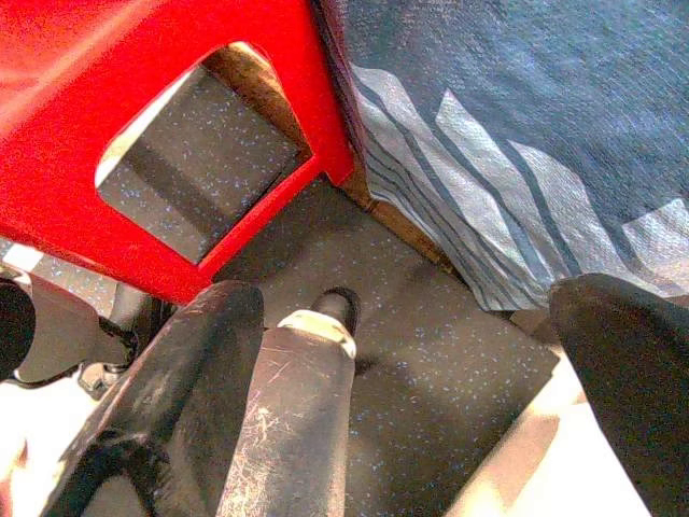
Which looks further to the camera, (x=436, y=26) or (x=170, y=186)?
(x=170, y=186)

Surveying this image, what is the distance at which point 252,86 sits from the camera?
0.649 m

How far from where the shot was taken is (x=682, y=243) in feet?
0.705

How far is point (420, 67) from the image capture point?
26.5 cm

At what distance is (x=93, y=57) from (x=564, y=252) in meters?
0.320

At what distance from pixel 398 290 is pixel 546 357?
0.734 feet

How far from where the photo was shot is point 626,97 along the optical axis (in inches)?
7.12

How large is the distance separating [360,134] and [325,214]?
0.197 m

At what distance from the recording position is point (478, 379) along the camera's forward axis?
60.5 cm

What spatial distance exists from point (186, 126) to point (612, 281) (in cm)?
66.4

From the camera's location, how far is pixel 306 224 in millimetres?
634

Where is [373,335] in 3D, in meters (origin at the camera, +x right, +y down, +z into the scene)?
(0.041, 0.115, 0.620)

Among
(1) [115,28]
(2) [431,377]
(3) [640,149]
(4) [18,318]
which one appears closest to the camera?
(3) [640,149]

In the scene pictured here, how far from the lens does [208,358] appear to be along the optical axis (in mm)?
66

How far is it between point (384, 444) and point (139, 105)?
524mm

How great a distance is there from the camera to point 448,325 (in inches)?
24.12

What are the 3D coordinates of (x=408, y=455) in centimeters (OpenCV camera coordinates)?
(8.9, 27.9, 60.5)

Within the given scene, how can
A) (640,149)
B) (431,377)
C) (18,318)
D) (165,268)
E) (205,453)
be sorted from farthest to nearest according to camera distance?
(431,377)
(165,268)
(18,318)
(640,149)
(205,453)

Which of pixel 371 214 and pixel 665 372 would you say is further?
pixel 371 214

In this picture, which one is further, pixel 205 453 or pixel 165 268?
pixel 165 268

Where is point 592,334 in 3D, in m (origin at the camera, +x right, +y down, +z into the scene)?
(0.049, 0.016, 0.086)

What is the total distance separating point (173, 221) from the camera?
0.646 m

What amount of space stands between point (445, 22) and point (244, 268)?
1.567 feet
